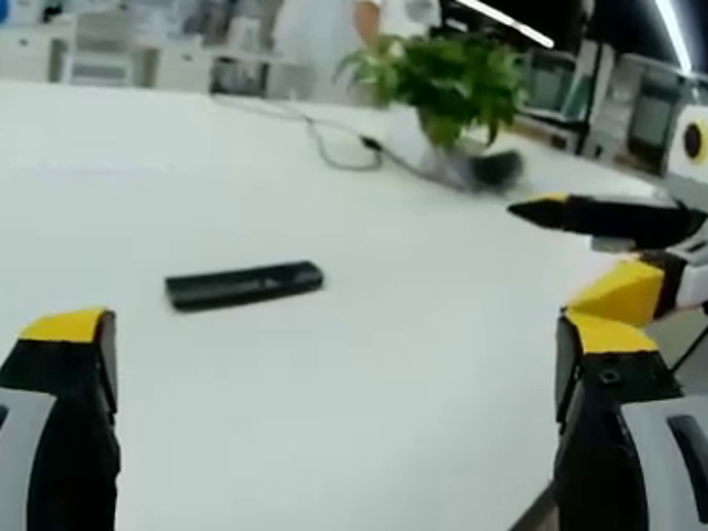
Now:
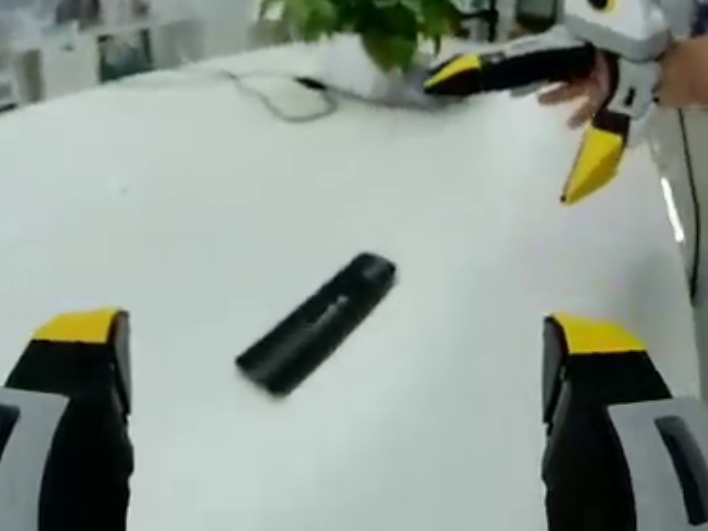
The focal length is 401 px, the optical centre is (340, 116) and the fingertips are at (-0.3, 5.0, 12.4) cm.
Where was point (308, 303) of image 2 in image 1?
[240, 272]
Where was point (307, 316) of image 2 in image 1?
[234, 278]
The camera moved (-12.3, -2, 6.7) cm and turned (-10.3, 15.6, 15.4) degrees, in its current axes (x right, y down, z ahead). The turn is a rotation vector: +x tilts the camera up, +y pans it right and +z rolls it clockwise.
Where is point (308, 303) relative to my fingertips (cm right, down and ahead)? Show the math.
Same point in image 1: (240, 272)
Lens distortion: noticeable, but triangulation still works here
With the camera's turn undone = (240, 272) rotated by (10.3, -15.6, -15.4) degrees = (163, 241)
Disparity in x = 163 − 308 = -145 px
Pixels from centre = 163 − 340 = -177 px
Depth = (focal length × move right − pixels from centre × move ahead) ÷ disparity = (401 × (-12.3) − (-177) × 6.7) ÷ (-145) = (-4932.3 − (-1185.9)) ÷ (-145) = -3746.4 ÷ (-145) = 25.8 cm
Right of the camera ≈ -2.2 cm
Down from the camera ≈ 13.0 cm
Offset = (right, down, depth) − fingertips = (-2.2, 13.0, 25.8) − (-0.3, 5.0, 12.4) = (-1.9, 8.0, 13.4) cm
Between the fingers? no
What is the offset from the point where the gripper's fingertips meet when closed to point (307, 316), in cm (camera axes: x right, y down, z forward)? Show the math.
Same point in image 1: (234, 278)
Lens distortion: noticeable, but triangulation still works here
With the camera's turn undone = (234, 278) rotated by (10.3, -15.6, -15.4) degrees = (159, 248)
Disparity in x = 159 − 307 = -148 px
Pixels from centre = 159 − 340 = -181 px
Depth = (focal length × move right − pixels from centre × move ahead) ÷ disparity = (401 × (-12.3) − (-181) × 6.7) ÷ (-148) = (-4932.3 − (-1212.7)) ÷ (-148) = -3719.6 ÷ (-148) = 25.1 cm
Right of the camera ≈ -2.2 cm
Down from the camera ≈ 13.7 cm
Offset = (right, down, depth) − fingertips = (-2.2, 13.7, 25.1) − (-0.3, 5.0, 12.4) = (-1.9, 8.7, 12.7) cm
Between the fingers? no
